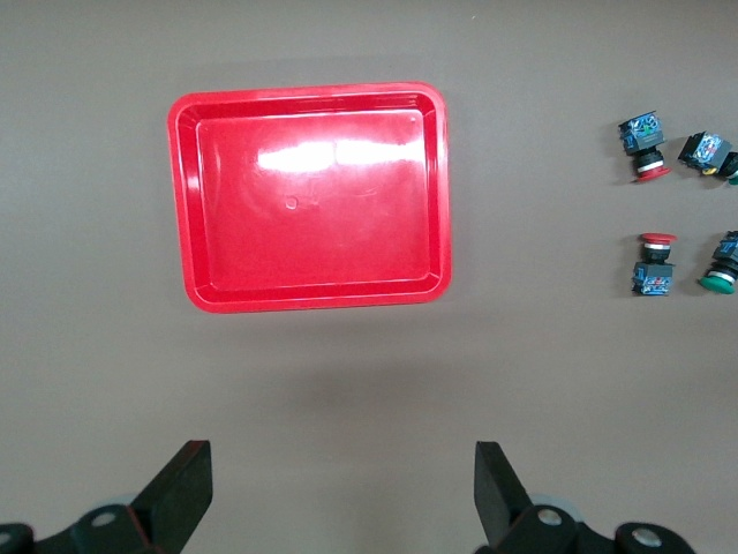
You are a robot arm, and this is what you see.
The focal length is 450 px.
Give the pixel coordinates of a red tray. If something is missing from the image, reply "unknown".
(x=311, y=196)

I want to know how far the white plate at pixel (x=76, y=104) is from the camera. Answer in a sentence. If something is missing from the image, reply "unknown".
unknown

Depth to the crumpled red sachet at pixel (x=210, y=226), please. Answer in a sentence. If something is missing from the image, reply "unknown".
unknown

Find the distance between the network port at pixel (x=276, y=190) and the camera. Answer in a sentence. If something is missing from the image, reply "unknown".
unknown

